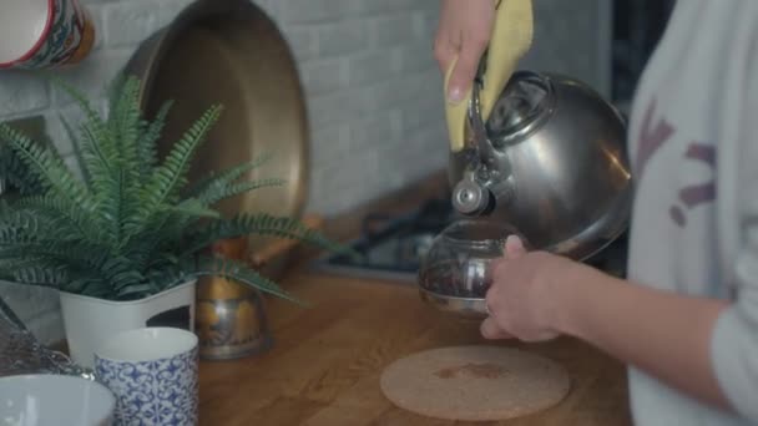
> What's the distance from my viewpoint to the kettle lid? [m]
The picture puts the kettle lid at a depth of 1.66 metres.
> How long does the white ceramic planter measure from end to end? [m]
Measured along its longest side, the white ceramic planter is about 0.14 metres.
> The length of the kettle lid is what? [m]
The physical length of the kettle lid comes to roughly 0.09 metres.
